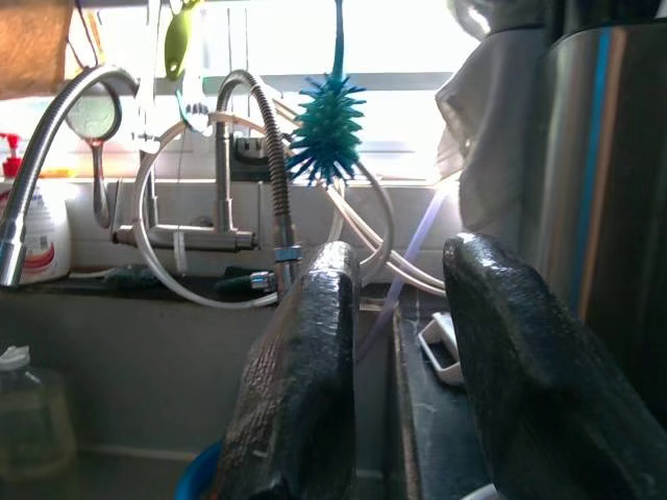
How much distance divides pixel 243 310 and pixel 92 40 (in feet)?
1.35

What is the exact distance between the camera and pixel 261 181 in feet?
1.65

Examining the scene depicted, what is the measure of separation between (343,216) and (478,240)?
34.2 centimetres

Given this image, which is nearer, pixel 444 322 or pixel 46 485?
pixel 444 322

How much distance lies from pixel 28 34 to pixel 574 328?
675 millimetres

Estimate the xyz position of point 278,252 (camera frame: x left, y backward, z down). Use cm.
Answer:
(4.2, -31.9, 1.0)

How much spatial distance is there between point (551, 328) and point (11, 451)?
63.4 cm

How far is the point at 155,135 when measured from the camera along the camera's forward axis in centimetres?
47.1

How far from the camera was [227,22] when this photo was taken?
525 millimetres

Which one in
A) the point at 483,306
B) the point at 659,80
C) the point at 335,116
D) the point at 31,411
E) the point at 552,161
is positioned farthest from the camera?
the point at 31,411

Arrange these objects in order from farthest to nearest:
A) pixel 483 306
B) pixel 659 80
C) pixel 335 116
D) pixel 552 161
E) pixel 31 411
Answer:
pixel 31 411 → pixel 335 116 → pixel 552 161 → pixel 659 80 → pixel 483 306

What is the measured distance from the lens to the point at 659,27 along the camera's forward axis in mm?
224

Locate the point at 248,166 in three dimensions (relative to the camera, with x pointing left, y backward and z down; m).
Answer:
(0.104, -0.511, -0.090)

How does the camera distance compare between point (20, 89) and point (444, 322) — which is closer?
point (444, 322)

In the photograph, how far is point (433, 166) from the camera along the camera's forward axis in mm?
482

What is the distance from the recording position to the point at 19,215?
0.31 meters

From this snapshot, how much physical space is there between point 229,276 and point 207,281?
2.6 cm

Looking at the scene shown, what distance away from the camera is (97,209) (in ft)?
1.78

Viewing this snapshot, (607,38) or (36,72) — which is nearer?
(607,38)

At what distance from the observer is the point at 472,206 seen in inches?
13.80

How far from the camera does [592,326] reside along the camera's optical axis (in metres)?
0.25

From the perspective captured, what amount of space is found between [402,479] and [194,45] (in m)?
0.47

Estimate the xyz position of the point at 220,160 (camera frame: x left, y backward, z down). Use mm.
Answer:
(127, -468, -88)
